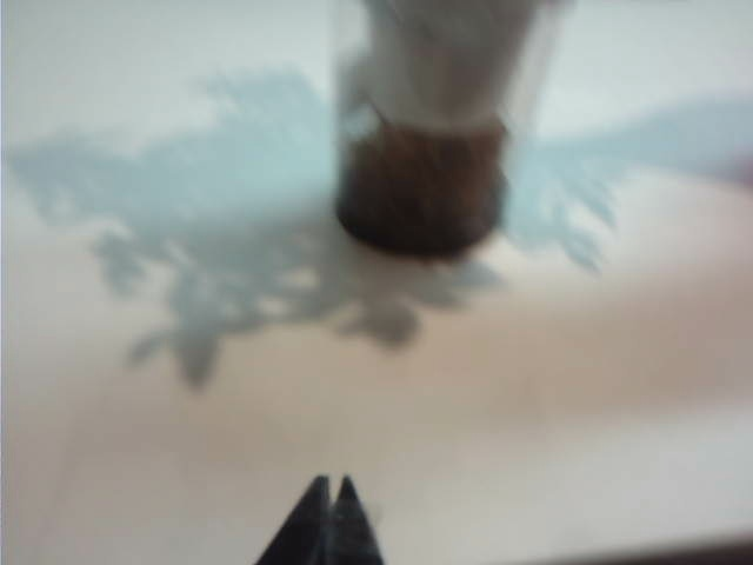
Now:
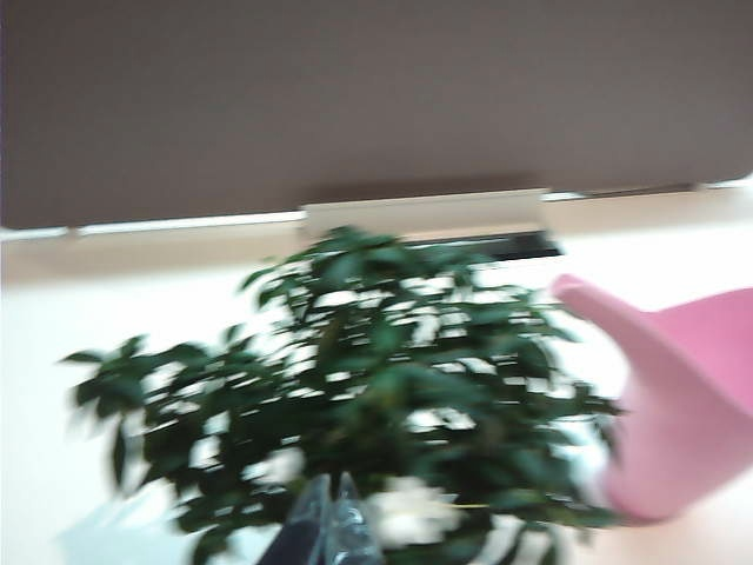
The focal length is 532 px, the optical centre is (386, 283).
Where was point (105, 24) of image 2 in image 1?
out of view
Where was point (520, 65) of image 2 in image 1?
out of view
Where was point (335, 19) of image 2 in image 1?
out of view
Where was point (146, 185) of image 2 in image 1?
out of view
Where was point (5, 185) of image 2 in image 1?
out of view
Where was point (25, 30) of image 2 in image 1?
out of view
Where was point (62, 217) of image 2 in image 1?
out of view
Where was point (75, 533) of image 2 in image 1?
[19, 154]
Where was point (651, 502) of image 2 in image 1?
out of view
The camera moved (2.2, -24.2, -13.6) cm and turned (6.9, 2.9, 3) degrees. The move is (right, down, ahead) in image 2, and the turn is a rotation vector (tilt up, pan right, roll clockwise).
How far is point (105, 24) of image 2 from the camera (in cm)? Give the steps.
In image 1: out of view, so can't triangulate
Depth by eye ≈ 56.9 cm
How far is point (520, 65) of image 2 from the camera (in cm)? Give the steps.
In image 1: out of view, so can't triangulate
Depth by eye ≈ 70.0 cm
